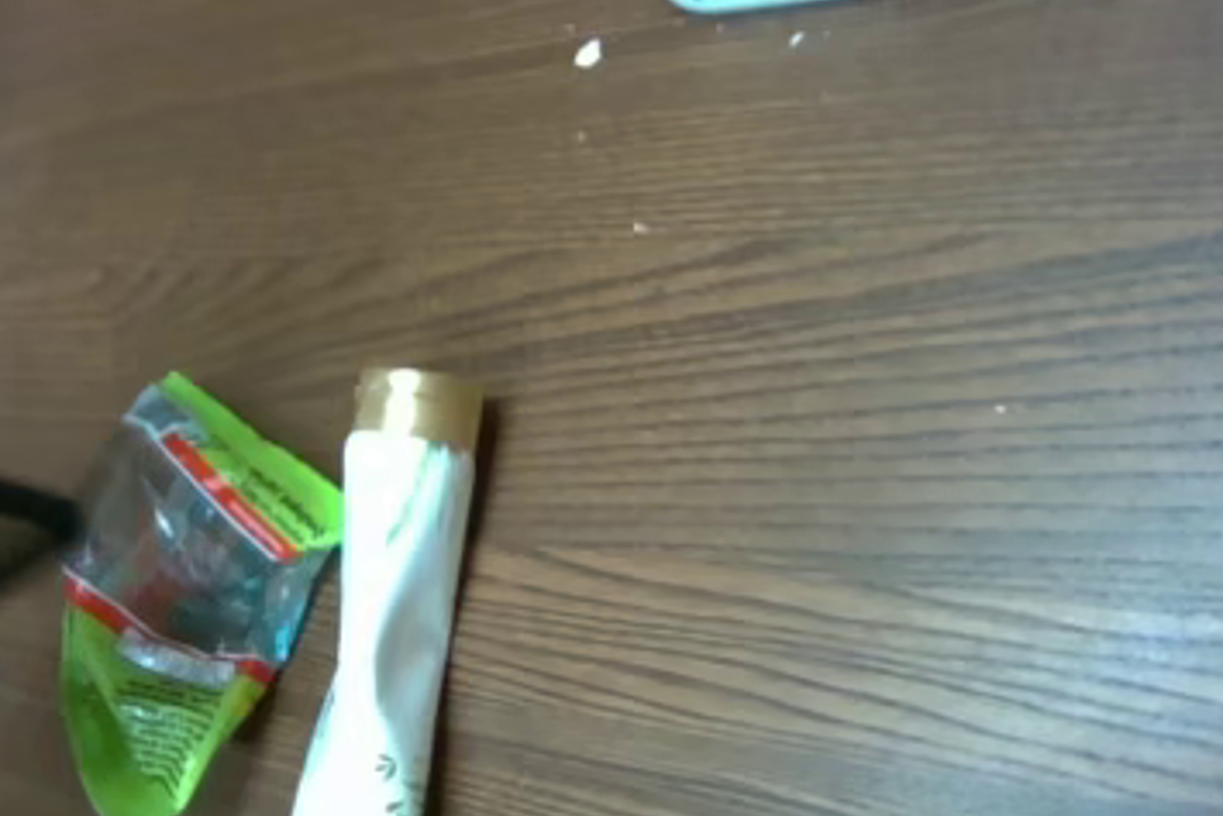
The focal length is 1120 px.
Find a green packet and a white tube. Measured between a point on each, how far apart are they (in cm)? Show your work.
Green packet: pixel (215, 514), depth: about 46.0 cm
White tube: pixel (408, 452), depth: about 40.7 cm
Difference across the image: about 9.3 cm
Depth difference = 46.0 - 40.7 = 5.3 cm
Distance = sqrt(difference across the image^2 + depth difference^2) = sqrt(9.3^2 + 5.3^2) = 10.7 cm
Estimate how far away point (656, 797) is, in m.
0.382
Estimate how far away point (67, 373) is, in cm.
57.4
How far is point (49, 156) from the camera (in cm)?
62.1
